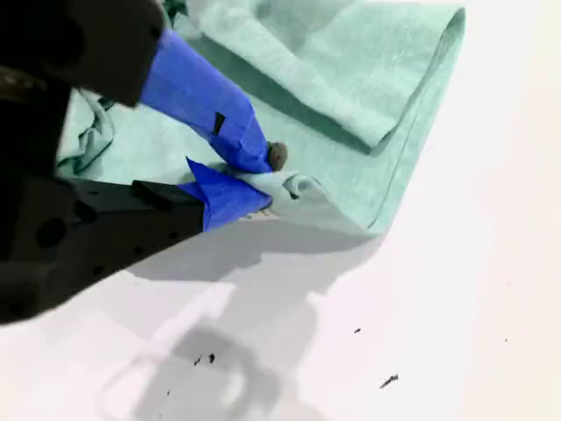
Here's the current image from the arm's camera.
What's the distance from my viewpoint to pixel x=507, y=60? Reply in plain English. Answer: From where the picture was taken, pixel x=507, y=60 is about 9.9 cm away.
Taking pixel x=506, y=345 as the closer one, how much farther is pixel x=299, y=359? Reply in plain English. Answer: Along the optical axis, pixel x=299, y=359 lies beyond pixel x=506, y=345 by 2.4 cm.
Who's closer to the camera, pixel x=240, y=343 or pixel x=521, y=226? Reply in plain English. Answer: Comparing pixel x=240, y=343 with pixel x=521, y=226, the nearer to the camera is pixel x=521, y=226.
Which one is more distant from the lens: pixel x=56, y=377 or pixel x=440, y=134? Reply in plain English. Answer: Of pixel x=56, y=377 and pixel x=440, y=134, the one sitting further away is pixel x=56, y=377.
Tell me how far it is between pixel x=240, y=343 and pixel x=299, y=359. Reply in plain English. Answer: A straight line from pixel x=240, y=343 to pixel x=299, y=359 would be 2.3 cm long.
